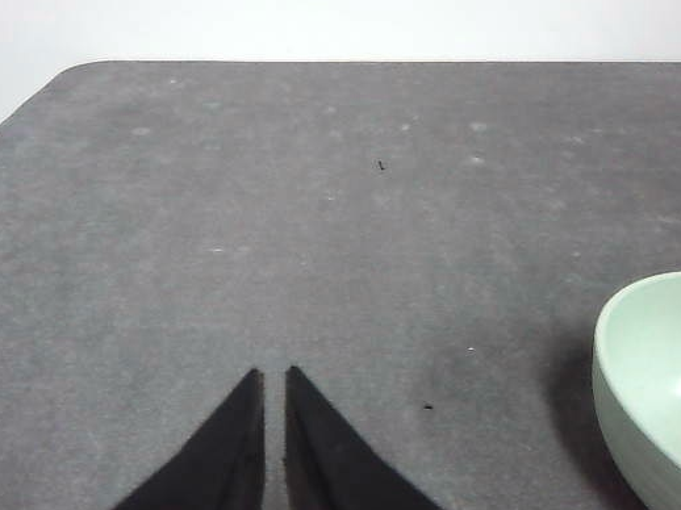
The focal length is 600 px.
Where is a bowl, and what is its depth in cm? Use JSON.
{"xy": [640, 327], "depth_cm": 25.2}
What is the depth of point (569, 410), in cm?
26.7
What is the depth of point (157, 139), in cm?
52.4
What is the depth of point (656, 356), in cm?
25.7
